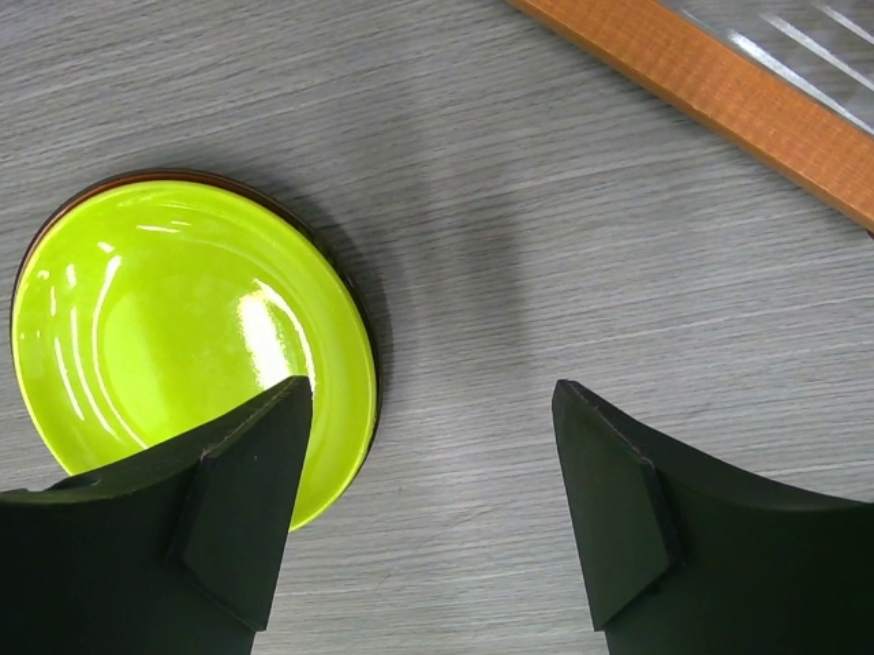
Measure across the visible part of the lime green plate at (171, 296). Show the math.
Actual span ≈ 14.4 cm
Opposite edges: (16, 292), (376, 383)
Apparent span = √((376 - 16)² + (383 - 292)²) = 371 px
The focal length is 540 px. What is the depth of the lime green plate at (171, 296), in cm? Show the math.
Depth = focal length · actual span / apparent span = 540 · 14.4 / 371 = 21.0 cm
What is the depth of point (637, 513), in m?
0.09
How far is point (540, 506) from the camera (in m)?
0.23
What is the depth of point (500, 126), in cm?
19.5
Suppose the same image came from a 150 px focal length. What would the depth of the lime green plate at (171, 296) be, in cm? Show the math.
Depth = focal length · actual span / apparent span = 150 · 14.4 / 371 = 5.8 cm
